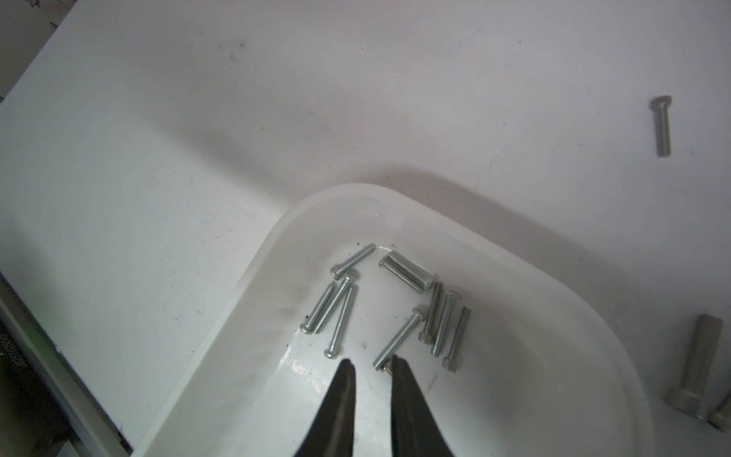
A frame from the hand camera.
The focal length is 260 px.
- Align with the screw at (417,316): left or right?
= right
- What distance along the pointing axis separates the jaws from the screw at (417,316) (centimeters)? Roughly is fine. Digits only.
= 6
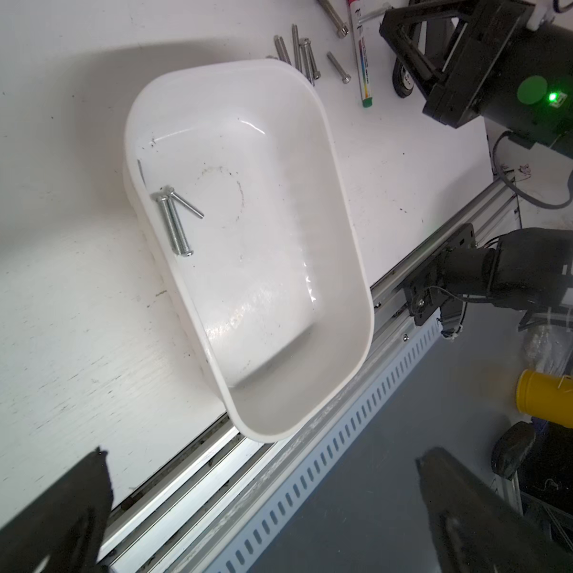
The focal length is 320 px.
- Align with the marker: left or right?
= right
- What distance along the pointing axis separates the jaws from the marker (centimeters)? Roughly is fine. Digits only.
= 37
